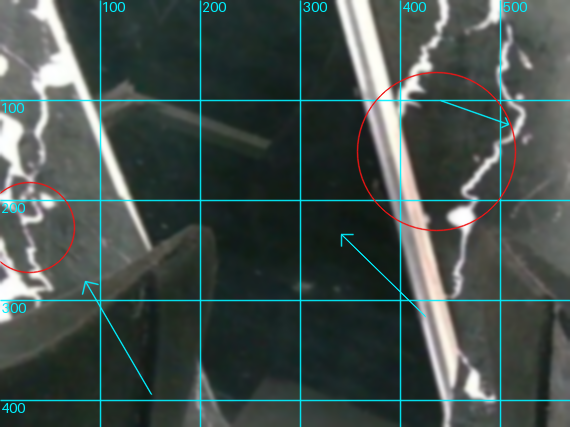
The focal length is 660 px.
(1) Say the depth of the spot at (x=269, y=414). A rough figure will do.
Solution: 214mm
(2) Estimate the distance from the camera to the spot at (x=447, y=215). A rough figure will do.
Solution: 173mm
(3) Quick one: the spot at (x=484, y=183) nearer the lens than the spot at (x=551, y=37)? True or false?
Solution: false
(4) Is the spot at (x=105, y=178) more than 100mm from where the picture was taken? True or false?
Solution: true
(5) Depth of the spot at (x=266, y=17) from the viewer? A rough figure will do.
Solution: 156mm
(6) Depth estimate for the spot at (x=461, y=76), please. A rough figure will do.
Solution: 154mm
